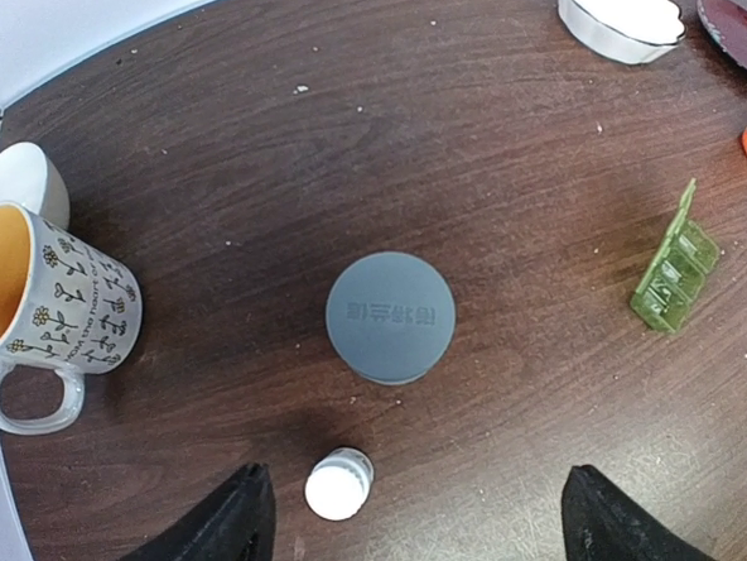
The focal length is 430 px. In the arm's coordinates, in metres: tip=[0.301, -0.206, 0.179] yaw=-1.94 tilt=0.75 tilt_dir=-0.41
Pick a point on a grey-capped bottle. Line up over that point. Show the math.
Grey-capped bottle: at (391, 316)
Going straight down, the gripper lands at: (408, 441)
Gap right in the image ~ -0.009 m
Gap up in the image ~ 0.057 m
Image right, in the arm's axes = (cos(yaw), sin(yaw)) = (cos(-1.94), sin(-1.94)) = (-0.361, -0.933)
Image up, in the arm's axes = (-sin(yaw), cos(yaw)) = (0.933, -0.361)
Move = gap right * image right + gap up * image up = -0.009 * (-0.361, -0.933) + 0.057 * (0.933, -0.361) = (0.056, -0.012) m
Target = tip + move = (0.301, -0.206) + (0.056, -0.012) = (0.357, -0.218) m
Length of the move = sqrt(0.056**2 + (-0.012)**2) = 0.057 m
Lined up before the move (within 0.02 m)? 0.057 >= 0.02, so no
